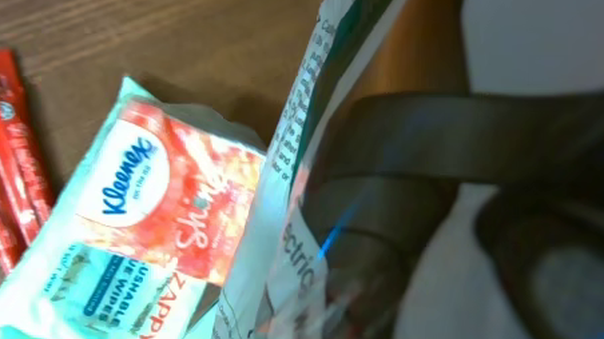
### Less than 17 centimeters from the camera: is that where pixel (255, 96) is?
No.

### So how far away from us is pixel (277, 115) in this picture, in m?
0.241 meters.

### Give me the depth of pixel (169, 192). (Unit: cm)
16.8 centimeters.

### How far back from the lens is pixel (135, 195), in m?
0.164 meters.

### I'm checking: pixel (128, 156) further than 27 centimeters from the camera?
No.

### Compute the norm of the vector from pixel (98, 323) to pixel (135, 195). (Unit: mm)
57 millimeters.

